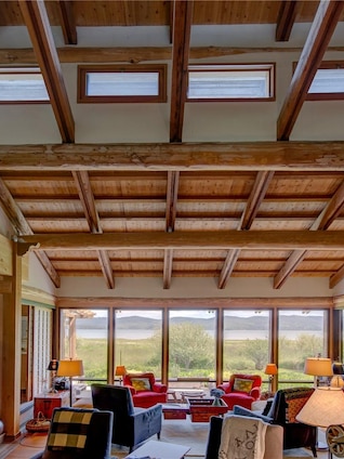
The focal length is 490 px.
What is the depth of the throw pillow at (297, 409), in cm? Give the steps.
Edge pixels: (297, 398), (297, 422)
Physical size ≈ 32.4 cm
Size in pixels = 422 - 398 = 24 px
Distance = focal length · physical size / size in pixels = 490 · 32.4 / 24 = 661.5 cm
